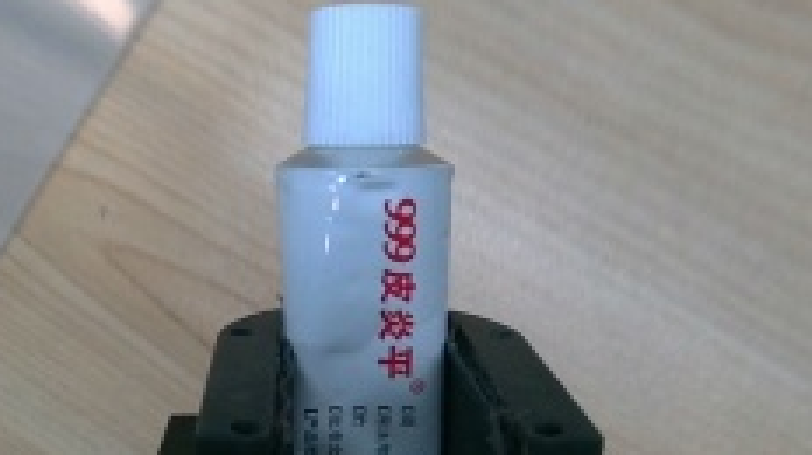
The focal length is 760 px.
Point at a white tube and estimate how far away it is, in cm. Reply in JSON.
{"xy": [365, 183], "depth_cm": 8.7}
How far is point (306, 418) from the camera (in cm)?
9.3
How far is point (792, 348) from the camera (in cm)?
16.1
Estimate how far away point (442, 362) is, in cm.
9.5
